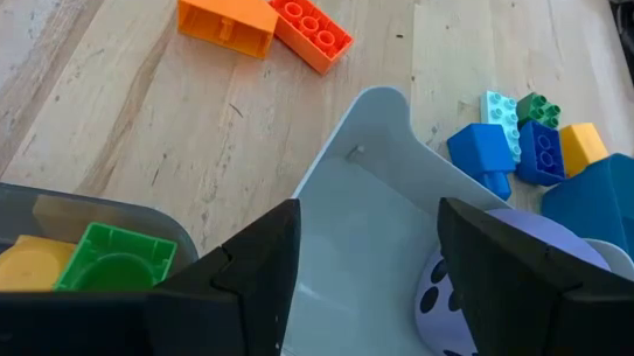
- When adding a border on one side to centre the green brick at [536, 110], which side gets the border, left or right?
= right
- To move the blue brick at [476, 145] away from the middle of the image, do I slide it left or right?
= right
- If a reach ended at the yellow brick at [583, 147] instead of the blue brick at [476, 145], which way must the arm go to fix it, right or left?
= left
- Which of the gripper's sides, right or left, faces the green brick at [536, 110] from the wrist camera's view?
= right
